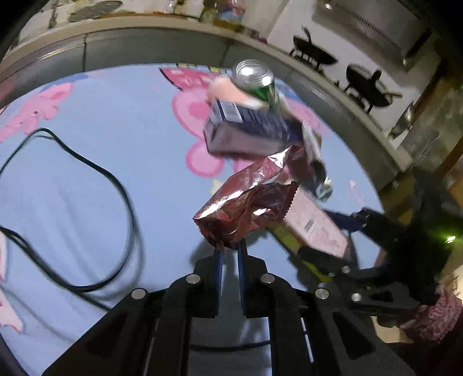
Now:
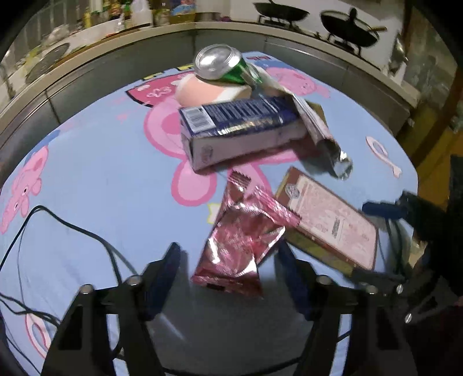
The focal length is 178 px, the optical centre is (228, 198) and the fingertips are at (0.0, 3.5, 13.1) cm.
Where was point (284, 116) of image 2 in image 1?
[291, 135]
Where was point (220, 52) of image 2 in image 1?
[257, 69]
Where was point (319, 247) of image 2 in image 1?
[291, 236]
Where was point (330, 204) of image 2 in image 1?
[308, 207]
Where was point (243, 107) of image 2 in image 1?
[264, 117]
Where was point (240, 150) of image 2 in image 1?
[251, 148]
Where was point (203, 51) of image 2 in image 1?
[244, 62]
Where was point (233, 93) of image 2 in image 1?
[255, 105]
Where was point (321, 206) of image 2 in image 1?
[300, 206]
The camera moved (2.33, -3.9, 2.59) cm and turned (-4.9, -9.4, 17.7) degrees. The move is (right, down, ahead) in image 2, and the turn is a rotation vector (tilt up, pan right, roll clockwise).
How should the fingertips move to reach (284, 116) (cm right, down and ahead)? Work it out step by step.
In image 1: (291, 135)
Lens distortion: large, but it has little effect on this depth
Corrected for the turn = (291, 135) rotated by (4.9, 9.4, -17.7) degrees = (301, 89)
Disparity in y = 89 - 116 = -27 px
Pixels from centre = 89 - 198 = -109 px
Depth = (focal length * move down - pixels from centre * move ahead) / disparity = (178 * (-3.9) - (-109) * 2.59) / (-27) = (-694.2 - (-282.31)) / (-27) = -411.89 / (-27) = 15.3 cm
Right of the camera ≈ 5.4 cm
Down from the camera ≈ -8.0 cm
From the fingertips = (right, down, depth) - fingertips = (5.4, -8.0, 15.3) - (0.0, 3.5, 13.1) = (5.4, -11.5, 2.2) cm
Would closing now pinch that exact spot? no
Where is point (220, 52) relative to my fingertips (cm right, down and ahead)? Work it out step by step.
In image 1: (257, 69)
Lens distortion: large, but it has little effect on this depth
Corrected for the turn = (257, 69) rotated by (4.9, 9.4, -17.7) degrees = (243, 33)
Disparity in x = 243 - 220 = 23 px
Pixels from centre = 243 - 228 = 15 px
Depth = (focal length * move right - pixels from centre * move ahead) / disparity = (178 * 2.33 - 15 * 2.59) / 23 = (414.74 - 38.85) / 23 = 375.89 / 23 = 16.3 cm
Right of the camera ≈ -1.0 cm
Down from the camera ≈ -18.0 cm
From the fingertips = (right, down, depth) - fingertips = (-1.0, -18.0, 16.3) - (0.0, 3.5, 13.1) = (-1.0, -21.5, 3.2) cm
Would closing now pinch that exact spot? no
